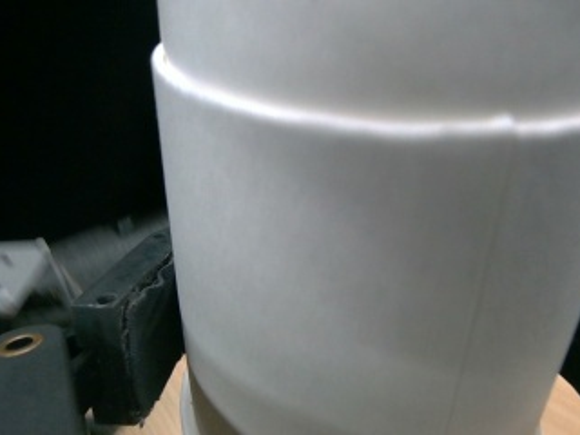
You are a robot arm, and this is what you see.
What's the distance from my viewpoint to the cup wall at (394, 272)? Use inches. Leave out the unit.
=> 2
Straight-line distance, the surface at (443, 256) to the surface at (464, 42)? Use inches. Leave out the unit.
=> 1
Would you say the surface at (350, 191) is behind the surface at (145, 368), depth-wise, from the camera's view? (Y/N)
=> N
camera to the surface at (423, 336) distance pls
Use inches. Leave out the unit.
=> 2
